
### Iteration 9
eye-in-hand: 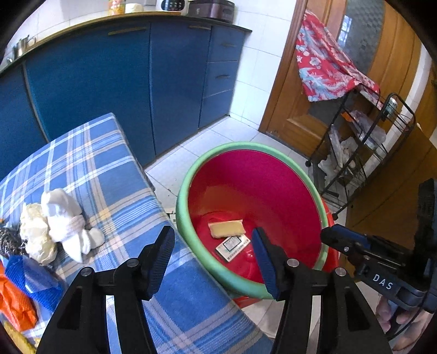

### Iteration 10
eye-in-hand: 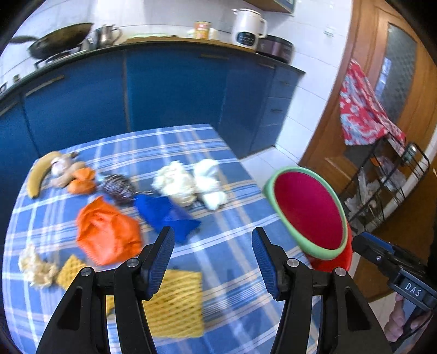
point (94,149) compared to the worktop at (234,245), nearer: the worktop at (234,245)
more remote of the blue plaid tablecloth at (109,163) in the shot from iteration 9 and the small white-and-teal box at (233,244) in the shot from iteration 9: the small white-and-teal box
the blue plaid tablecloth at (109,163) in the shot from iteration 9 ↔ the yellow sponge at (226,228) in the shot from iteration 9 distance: 322 millimetres
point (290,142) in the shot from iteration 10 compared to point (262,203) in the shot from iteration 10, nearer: point (262,203) in the shot from iteration 10
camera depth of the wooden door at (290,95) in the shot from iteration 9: 956 millimetres
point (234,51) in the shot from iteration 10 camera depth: 582 millimetres
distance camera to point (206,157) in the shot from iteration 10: 350 millimetres
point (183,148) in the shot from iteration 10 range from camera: 361 millimetres
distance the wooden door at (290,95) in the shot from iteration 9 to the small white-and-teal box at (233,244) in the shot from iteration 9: 1062 millimetres
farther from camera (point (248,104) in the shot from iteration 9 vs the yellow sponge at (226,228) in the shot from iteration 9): point (248,104) in the shot from iteration 9
